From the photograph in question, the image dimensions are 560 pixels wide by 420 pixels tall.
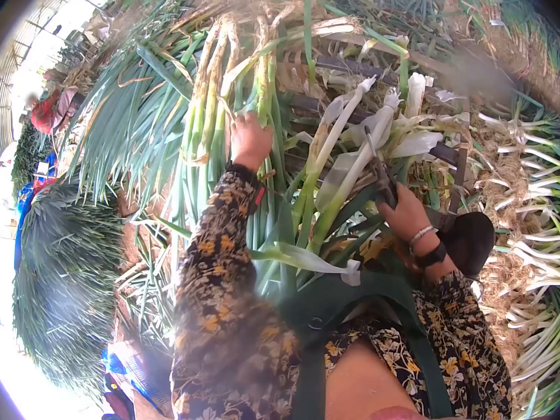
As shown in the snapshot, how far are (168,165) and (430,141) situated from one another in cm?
75.2

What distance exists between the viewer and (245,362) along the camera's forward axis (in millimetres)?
159

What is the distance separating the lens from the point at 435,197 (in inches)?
26.36

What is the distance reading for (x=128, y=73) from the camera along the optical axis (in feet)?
1.567

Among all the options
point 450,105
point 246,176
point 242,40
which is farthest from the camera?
point 242,40

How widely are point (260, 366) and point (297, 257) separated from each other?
24.7 cm

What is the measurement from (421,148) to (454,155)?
0.417 ft

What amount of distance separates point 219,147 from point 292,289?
1.334 ft

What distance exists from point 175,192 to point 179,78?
0.368m

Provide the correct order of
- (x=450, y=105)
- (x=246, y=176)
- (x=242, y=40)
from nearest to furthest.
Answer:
(x=246, y=176) → (x=450, y=105) → (x=242, y=40)

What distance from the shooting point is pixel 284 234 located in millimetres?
437

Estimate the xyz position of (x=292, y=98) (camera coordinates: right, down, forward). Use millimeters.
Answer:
(31, -307, 535)

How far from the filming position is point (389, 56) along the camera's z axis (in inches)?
30.43

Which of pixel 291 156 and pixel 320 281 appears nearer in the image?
pixel 320 281

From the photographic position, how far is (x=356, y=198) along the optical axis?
470mm

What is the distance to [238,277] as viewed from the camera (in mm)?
301

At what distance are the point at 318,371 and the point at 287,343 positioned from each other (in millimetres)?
49

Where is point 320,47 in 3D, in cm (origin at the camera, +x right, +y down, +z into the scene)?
(20.5, -86.9, 88.9)

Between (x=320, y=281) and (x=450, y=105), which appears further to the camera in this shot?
(x=450, y=105)

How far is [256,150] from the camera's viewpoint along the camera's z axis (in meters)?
0.387

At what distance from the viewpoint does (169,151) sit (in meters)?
0.609

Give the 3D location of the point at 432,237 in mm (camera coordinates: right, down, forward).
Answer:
(274, 48, 315)
